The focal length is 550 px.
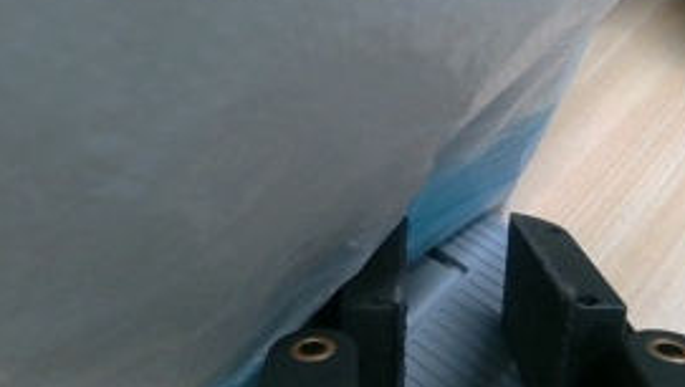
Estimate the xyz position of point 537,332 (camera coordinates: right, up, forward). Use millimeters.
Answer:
(28, -20, 75)

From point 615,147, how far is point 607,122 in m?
0.014

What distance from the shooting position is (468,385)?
0.294 feet

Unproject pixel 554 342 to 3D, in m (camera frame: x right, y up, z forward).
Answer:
(0.028, -0.019, 0.068)

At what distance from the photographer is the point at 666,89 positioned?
7.97 inches

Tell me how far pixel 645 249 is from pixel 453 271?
7.8cm

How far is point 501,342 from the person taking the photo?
0.309ft

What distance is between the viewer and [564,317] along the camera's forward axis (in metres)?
0.065

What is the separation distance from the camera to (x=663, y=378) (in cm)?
5.6

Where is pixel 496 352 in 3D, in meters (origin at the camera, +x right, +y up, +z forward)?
(0.027, -0.028, 0.093)

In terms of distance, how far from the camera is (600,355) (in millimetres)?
64

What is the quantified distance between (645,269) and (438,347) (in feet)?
0.281

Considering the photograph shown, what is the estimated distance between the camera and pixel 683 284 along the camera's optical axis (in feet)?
0.463

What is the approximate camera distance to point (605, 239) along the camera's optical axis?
15.5 centimetres

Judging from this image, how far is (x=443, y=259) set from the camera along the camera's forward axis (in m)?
0.112
